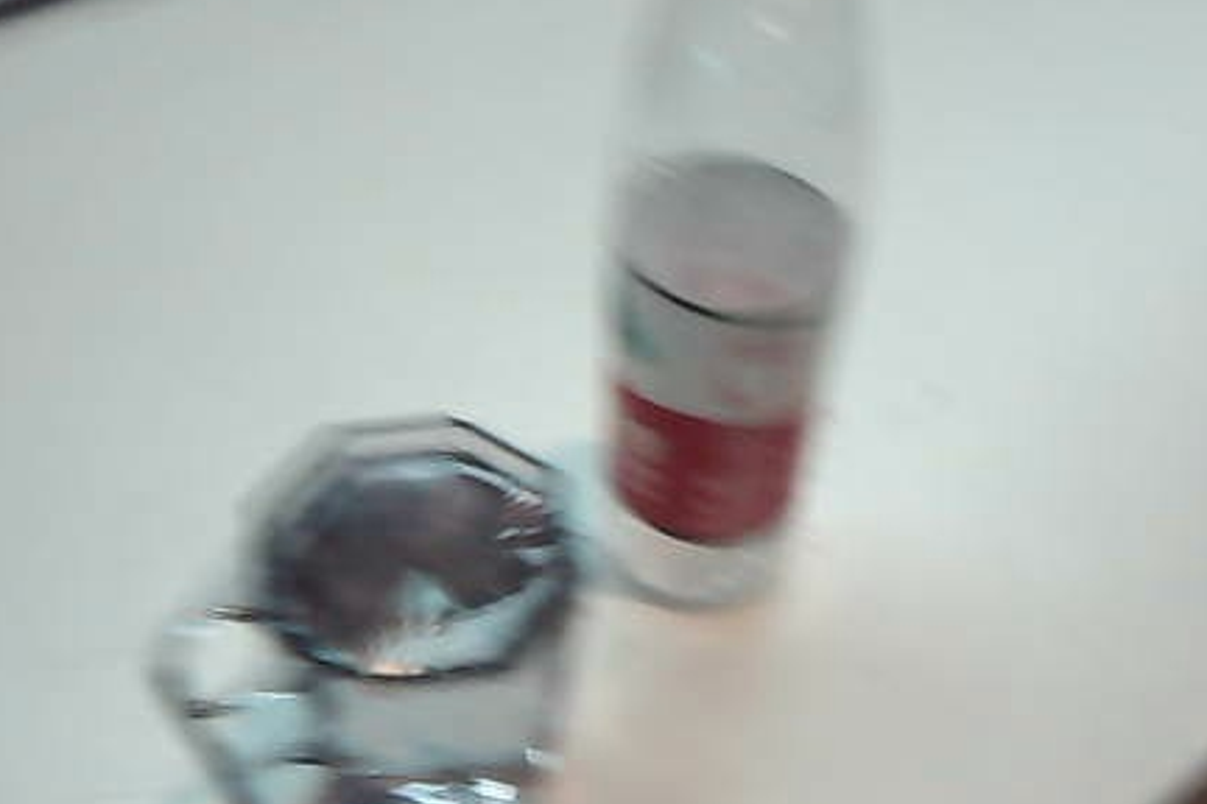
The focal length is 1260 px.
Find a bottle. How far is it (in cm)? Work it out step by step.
Position in the image: (741, 140)
Edges: (617, 251), (846, 262)
Apparent size = √((846 - 617)² + (262 - 251)²) = 229 px
Actual size ≈ 5.8 cm
Distance = focal length · actual size / apparent size = 1260 · 5.8 / 229 = 31.9 cm
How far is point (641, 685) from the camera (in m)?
0.402
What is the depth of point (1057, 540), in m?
0.447
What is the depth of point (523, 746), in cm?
33.6
